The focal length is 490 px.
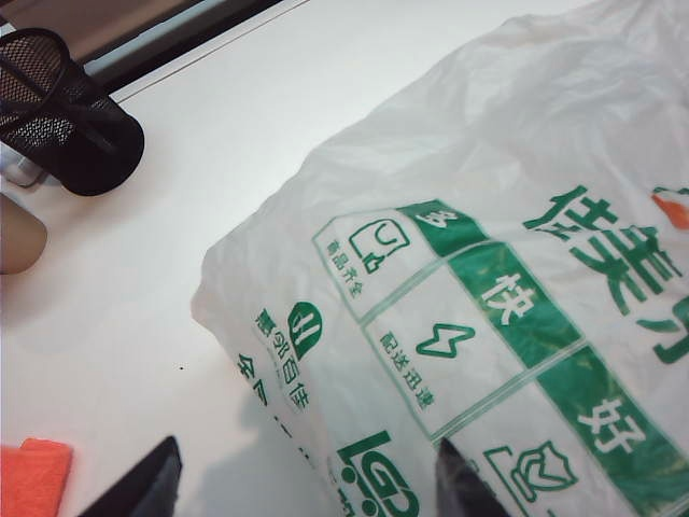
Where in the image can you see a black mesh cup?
[66,112]

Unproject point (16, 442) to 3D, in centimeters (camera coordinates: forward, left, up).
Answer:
(35.6, 24.6, -13.3)

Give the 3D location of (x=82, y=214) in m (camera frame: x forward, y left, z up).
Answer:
(0.415, 0.229, 0.038)

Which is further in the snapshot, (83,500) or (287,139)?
(287,139)

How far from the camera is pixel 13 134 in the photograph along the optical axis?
345 millimetres

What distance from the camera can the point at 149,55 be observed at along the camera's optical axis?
0.465m

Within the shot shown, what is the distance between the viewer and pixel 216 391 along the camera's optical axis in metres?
0.340

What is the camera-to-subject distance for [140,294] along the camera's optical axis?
0.378 metres

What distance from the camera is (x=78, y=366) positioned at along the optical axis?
0.368 m

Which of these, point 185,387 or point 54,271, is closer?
point 185,387

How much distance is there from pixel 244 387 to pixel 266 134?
0.204 metres

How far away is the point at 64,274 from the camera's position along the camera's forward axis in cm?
39.8

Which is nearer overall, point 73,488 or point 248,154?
point 73,488

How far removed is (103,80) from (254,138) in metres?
0.180

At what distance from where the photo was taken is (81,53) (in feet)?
1.592

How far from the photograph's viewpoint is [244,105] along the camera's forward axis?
1.382ft

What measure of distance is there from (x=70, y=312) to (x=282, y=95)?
245mm

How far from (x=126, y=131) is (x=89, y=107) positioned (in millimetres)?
37
